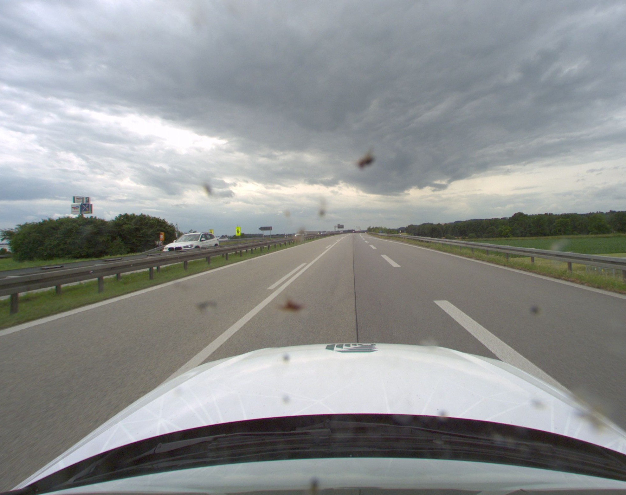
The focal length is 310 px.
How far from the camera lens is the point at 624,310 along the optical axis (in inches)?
195

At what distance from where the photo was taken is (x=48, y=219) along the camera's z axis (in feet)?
134

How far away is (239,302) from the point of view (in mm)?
6853

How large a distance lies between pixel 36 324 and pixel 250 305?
3.42 metres

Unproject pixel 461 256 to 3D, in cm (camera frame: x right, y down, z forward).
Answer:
(808, 46, 1592)

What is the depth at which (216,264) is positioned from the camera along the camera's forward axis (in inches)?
546

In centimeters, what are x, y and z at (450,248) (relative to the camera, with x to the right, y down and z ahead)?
(914, 4, 1946)

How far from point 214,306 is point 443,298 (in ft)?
15.8

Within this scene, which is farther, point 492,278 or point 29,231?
point 29,231

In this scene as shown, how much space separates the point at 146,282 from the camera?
31.5 ft

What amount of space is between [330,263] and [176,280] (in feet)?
20.8

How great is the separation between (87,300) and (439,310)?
7.59 m

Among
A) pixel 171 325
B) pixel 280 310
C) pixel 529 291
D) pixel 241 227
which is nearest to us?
pixel 171 325

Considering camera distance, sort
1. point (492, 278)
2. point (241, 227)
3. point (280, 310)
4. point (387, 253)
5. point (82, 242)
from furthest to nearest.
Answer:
point (241, 227) > point (82, 242) > point (387, 253) > point (492, 278) > point (280, 310)

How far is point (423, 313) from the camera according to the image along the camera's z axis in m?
5.43

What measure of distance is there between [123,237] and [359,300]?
1877 inches

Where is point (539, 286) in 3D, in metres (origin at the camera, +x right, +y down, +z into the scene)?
(5.77, 0.98, 7.29)

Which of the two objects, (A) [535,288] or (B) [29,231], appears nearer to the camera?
(A) [535,288]

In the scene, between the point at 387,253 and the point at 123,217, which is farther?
the point at 123,217

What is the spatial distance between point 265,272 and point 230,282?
216cm

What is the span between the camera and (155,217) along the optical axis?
165 ft

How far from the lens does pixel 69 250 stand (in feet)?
134

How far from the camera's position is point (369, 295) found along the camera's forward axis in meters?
7.03
